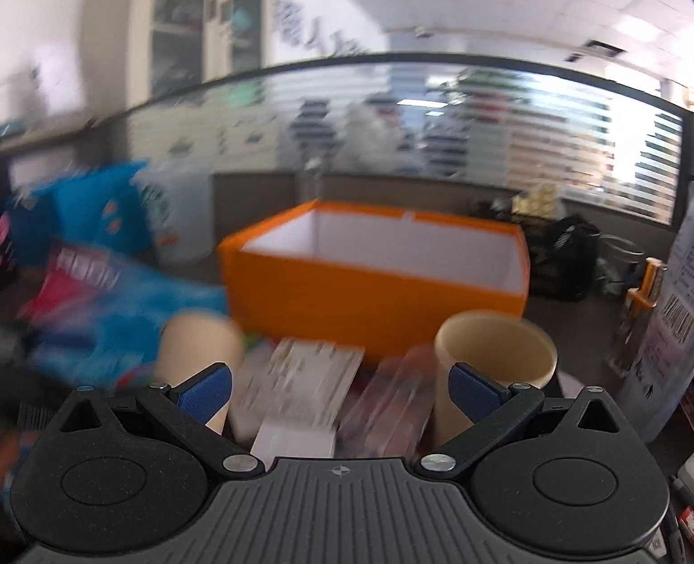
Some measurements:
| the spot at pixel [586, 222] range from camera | 41 cm |
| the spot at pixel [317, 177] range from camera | 53 cm |
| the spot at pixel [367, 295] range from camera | 26 cm |
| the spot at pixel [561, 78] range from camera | 37 cm |
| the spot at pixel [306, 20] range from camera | 214 cm |
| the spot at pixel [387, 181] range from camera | 56 cm |
